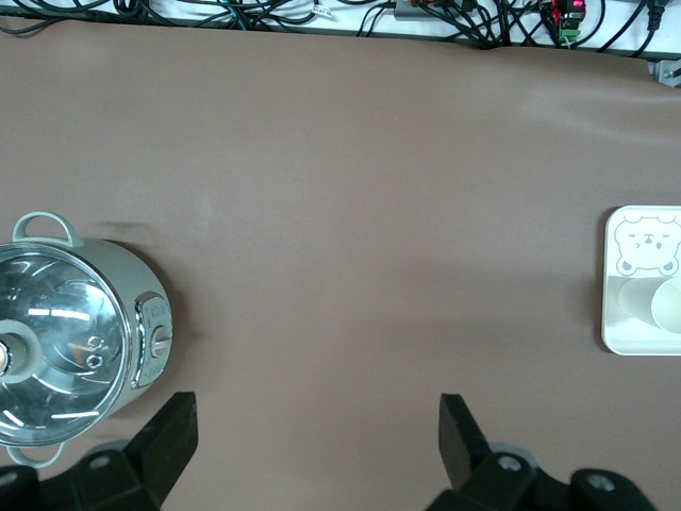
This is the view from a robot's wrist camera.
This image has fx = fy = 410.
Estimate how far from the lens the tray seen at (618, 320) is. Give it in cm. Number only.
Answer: 60.3
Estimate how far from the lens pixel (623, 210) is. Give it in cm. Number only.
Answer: 60.0
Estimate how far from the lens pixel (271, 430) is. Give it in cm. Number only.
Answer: 61.8
